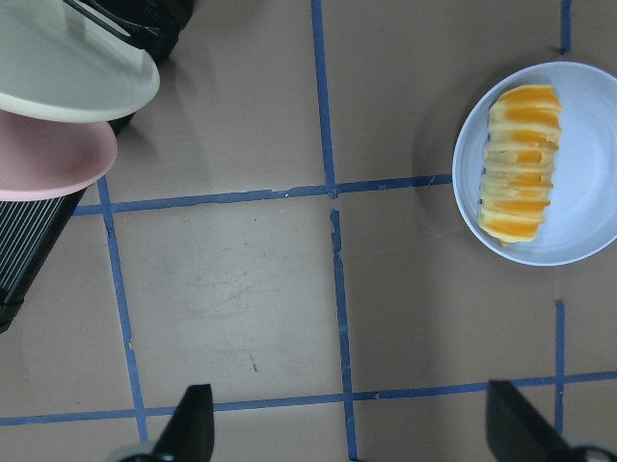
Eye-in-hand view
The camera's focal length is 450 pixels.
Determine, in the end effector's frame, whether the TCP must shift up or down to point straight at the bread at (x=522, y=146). up
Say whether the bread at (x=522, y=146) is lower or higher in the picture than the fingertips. higher
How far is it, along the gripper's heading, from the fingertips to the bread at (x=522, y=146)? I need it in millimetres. 273
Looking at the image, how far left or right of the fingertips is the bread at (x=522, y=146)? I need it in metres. right 0.183
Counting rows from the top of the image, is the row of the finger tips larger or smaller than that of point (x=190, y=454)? smaller
